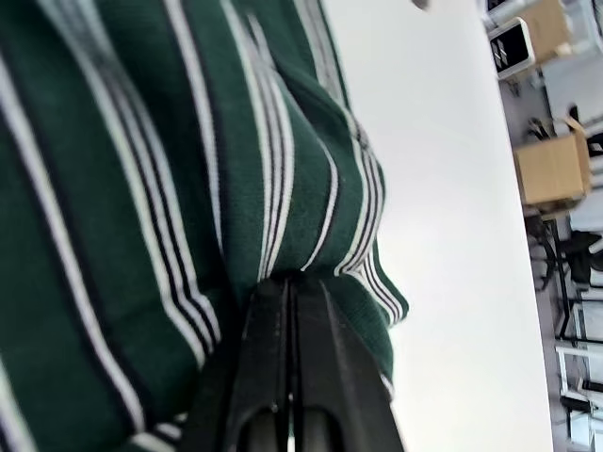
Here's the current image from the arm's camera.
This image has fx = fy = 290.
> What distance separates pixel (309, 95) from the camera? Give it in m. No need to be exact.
0.11m, roughly.
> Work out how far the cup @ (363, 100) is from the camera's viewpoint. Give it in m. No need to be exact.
The camera can't see the cup from here.
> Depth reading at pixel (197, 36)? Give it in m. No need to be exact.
0.07m.
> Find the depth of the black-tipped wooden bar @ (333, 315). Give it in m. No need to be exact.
I don't see the black-tipped wooden bar anywhere in the frame.
